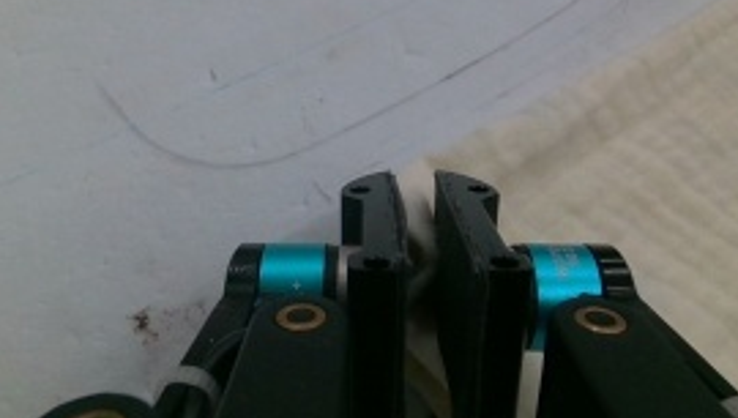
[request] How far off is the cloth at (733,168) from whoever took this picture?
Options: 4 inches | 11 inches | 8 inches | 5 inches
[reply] 5 inches
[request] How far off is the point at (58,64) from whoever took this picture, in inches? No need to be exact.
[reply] 5 inches.
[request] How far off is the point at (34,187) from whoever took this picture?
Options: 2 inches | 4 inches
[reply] 4 inches
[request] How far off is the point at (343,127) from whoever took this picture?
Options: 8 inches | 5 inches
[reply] 5 inches
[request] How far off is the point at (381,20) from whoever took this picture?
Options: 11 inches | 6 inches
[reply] 6 inches
